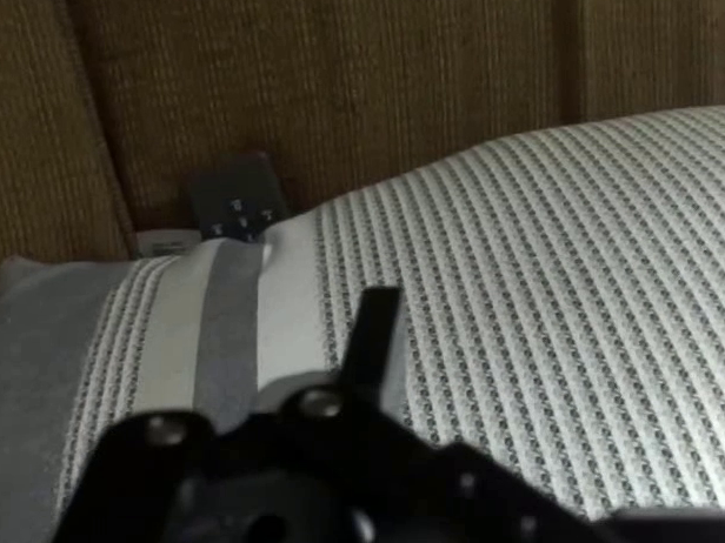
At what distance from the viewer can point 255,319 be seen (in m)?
0.340

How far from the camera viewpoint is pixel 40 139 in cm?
43.4

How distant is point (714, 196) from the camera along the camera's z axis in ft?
1.014

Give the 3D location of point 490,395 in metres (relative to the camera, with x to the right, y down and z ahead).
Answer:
(0.039, 0.038, 0.262)

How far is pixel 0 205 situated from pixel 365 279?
20.5cm

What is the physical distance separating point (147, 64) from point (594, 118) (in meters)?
0.225

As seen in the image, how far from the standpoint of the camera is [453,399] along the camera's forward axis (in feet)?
0.867

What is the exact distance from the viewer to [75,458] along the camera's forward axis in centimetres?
31.0

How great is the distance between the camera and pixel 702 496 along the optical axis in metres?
0.215

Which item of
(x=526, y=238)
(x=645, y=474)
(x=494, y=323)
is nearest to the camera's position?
(x=645, y=474)

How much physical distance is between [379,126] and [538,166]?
0.347 feet

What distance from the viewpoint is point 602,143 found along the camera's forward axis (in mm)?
368

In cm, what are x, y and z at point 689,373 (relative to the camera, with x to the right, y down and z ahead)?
(9.7, 3.0, 24.8)

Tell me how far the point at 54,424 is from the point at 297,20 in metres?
0.212

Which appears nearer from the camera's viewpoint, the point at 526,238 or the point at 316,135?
the point at 526,238

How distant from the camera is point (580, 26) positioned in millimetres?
418

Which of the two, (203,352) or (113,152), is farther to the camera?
(113,152)

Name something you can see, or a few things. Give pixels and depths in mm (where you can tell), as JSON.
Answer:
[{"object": "striped pillow", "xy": [583, 272], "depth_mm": 295}, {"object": "small pale tag", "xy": [168, 242]}]
